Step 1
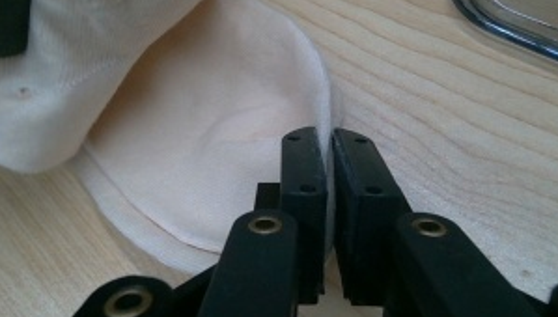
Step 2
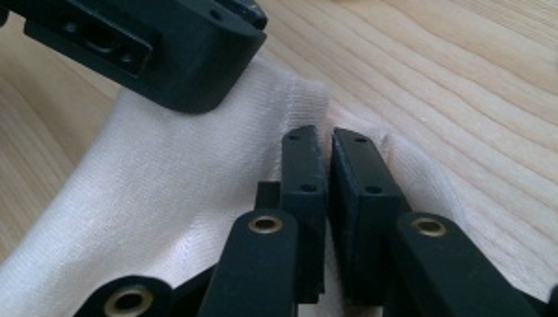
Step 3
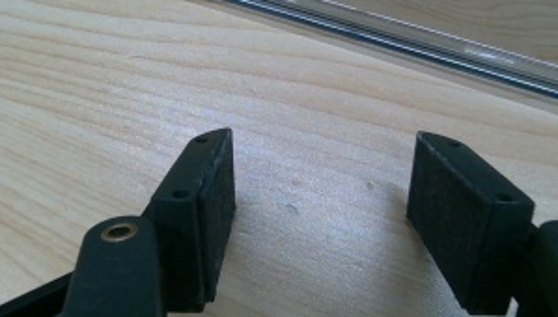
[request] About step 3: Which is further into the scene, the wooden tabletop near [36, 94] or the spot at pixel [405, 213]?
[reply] Depth comparison of the wooden tabletop near [36, 94] and the spot at pixel [405, 213]: the farther is the wooden tabletop near [36, 94].
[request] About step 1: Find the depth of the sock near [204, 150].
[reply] Looking through the camera, the sock near [204, 150] is about 11.3 cm away.
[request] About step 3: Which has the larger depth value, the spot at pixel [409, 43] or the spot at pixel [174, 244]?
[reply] Comparing the spot at pixel [174, 244] and the spot at pixel [409, 43], the more distant object is the spot at pixel [409, 43].
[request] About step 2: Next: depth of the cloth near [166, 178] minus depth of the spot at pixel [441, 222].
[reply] The cloth near [166, 178] is more remote from the camera than the spot at pixel [441, 222] by 3.6 cm.
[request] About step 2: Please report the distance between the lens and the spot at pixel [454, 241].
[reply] From the lens, the spot at pixel [454, 241] is about 6.4 cm away.
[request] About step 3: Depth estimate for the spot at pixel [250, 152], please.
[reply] In camera coordinates, the spot at pixel [250, 152] has a depth of 11.7 cm.
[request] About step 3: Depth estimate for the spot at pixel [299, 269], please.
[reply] The spot at pixel [299, 269] is at a depth of 10.1 cm.
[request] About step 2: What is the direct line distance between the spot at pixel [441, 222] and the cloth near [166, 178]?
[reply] The cloth near [166, 178] lies at a distance from the spot at pixel [441, 222] of about 6.7 cm.
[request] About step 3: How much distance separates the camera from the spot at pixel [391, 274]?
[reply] The depth of the spot at pixel [391, 274] is 9.9 cm.
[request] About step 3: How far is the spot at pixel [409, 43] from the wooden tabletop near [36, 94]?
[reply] Measured point to point, the spot at pixel [409, 43] and the wooden tabletop near [36, 94] are 12.2 cm apart.
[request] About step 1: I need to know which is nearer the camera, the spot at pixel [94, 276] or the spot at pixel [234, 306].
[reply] Depth-wise, of the spot at pixel [94, 276] and the spot at pixel [234, 306], the nearer is the spot at pixel [234, 306].
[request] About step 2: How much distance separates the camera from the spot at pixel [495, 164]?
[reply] In camera coordinates, the spot at pixel [495, 164] has a depth of 11.8 cm.
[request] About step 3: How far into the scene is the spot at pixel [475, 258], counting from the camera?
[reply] From the look of it, the spot at pixel [475, 258] is 7.0 cm from the camera.
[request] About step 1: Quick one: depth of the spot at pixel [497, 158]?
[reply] Seen from the camera, the spot at pixel [497, 158] lies at a depth of 11.8 cm.
